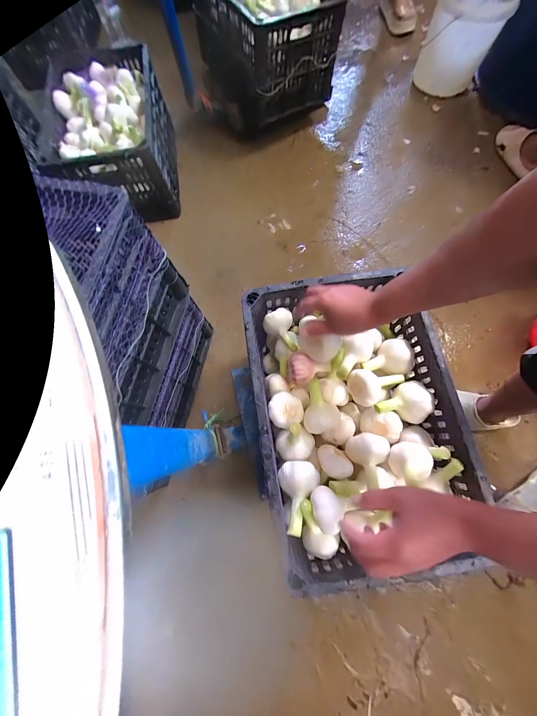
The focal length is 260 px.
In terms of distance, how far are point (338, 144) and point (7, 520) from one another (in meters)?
1.31

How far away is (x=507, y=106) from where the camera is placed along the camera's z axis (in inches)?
40.48

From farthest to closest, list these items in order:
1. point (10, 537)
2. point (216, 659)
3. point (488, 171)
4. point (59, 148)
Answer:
point (488, 171) → point (59, 148) → point (216, 659) → point (10, 537)

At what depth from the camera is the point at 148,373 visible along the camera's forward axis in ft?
1.53

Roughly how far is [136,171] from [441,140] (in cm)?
111.4

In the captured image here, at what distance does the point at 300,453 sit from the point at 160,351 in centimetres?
31.5

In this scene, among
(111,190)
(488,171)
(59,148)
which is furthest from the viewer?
(488,171)

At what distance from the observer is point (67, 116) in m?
0.80

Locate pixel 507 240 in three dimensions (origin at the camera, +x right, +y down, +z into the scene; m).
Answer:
(0.213, -0.104, 0.234)

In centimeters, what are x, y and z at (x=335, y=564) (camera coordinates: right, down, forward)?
(9.6, 29.5, 37.6)

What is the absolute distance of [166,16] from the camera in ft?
2.75

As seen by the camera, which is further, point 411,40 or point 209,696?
point 411,40

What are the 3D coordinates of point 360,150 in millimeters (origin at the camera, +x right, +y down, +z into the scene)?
(347, -780, 986)

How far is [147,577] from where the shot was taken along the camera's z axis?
23.28 inches

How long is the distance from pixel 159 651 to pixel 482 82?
80.48 inches

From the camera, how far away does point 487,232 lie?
24.5cm

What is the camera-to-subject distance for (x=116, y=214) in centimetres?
32.0

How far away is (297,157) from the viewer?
963 millimetres

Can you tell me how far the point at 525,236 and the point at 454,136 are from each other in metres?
1.20

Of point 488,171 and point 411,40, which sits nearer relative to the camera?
point 488,171

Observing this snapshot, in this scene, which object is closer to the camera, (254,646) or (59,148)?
(254,646)

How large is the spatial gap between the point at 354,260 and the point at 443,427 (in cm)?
61.7

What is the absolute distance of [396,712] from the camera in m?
0.54
